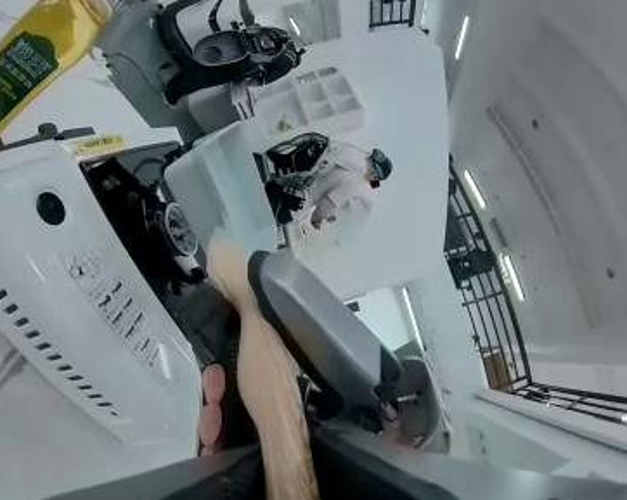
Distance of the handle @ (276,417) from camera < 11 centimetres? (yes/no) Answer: yes
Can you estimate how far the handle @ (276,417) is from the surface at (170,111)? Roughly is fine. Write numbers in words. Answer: two hundred eighty-nine centimetres
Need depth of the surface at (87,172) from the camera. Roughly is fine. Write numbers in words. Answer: seventeen centimetres
